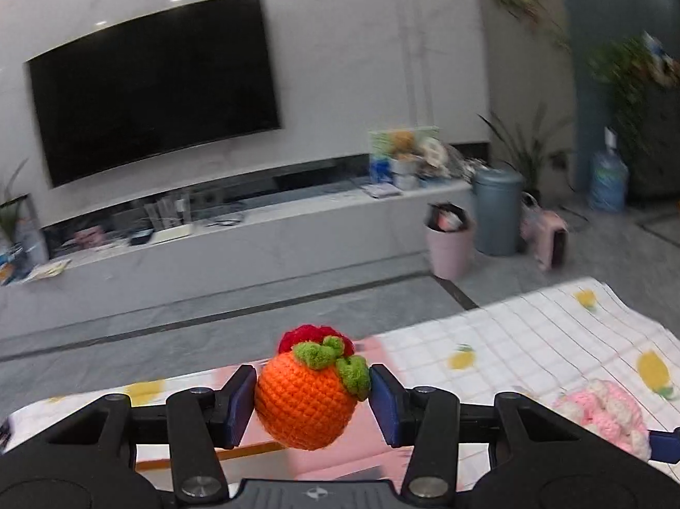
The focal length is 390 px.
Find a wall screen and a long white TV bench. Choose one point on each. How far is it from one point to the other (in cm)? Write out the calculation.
Wall screen: at (154, 86), depth ≈ 142.9 cm
Long white TV bench: at (211, 257), depth ≈ 166.9 cm
Gap in the image plane ≈ 77.9 cm
Depth gap = 166.9 - 142.9 = 24.0 cm
Straight-line distance = √(gap in the image plane² + depth gap²) = √(77.9² + 24.0²) = 81.5 cm
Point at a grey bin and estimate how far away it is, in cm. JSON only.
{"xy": [497, 211], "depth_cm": 161.2}
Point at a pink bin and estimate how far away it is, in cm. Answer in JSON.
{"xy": [450, 247], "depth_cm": 147.7}
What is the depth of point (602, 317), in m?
0.568
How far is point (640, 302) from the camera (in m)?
1.192
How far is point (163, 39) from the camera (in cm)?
134.0
